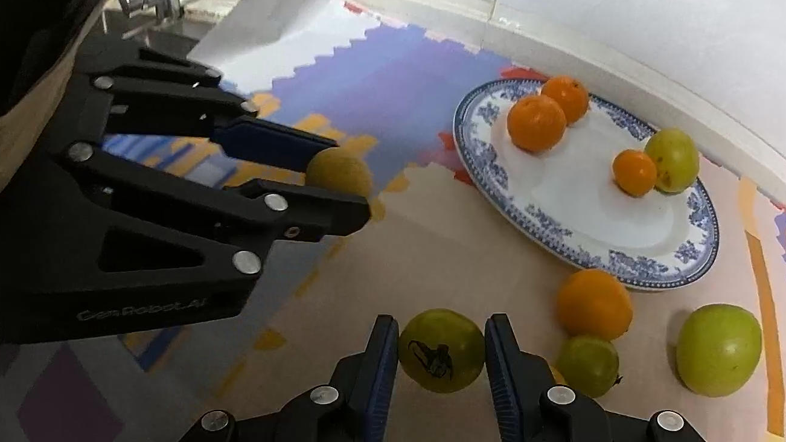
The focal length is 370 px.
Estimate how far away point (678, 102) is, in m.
0.30
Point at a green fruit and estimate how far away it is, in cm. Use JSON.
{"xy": [719, 344], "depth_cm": 13.1}
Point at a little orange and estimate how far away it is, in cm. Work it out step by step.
Position in the image: (534, 121)
Endpoints: (525, 97), (547, 149)
Size in the image = √((547 - 525)² + (149 - 97)²) = 56 px
True size ≈ 3.9 cm
Depth = focal length × true size / size in the image = 370 × 3.9 / 56 = 25.8 cm
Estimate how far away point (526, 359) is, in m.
0.09
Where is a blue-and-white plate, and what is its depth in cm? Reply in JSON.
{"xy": [561, 197], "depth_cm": 22.8}
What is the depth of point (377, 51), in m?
0.33
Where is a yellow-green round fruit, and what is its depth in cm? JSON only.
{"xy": [675, 156], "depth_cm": 23.2}
